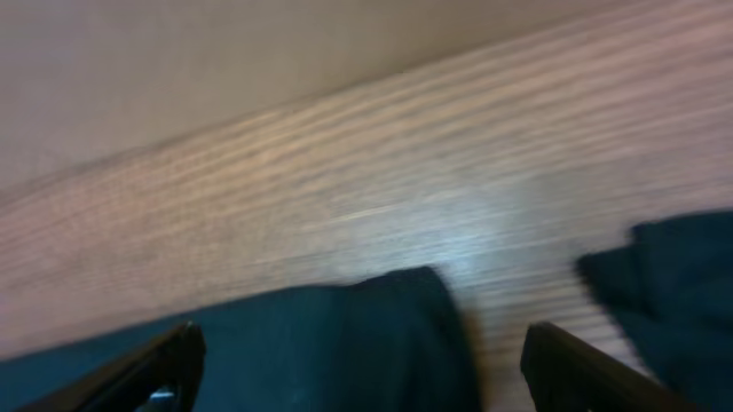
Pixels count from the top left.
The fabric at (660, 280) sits 14 cm from the gripper's fingertips.
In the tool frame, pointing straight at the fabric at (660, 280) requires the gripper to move down.
